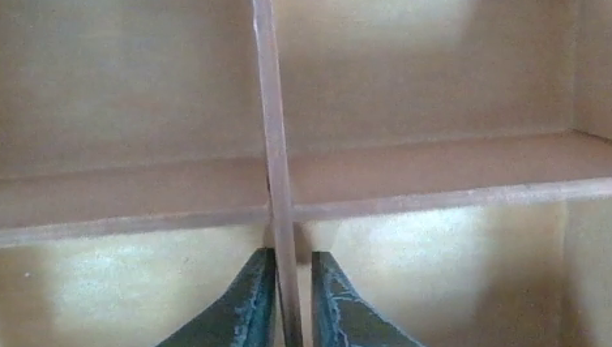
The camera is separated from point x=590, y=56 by 6 inches.
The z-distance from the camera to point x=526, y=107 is 6 inches.
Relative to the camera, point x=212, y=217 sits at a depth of 4 inches.
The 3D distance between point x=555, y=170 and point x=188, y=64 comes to 4 inches.
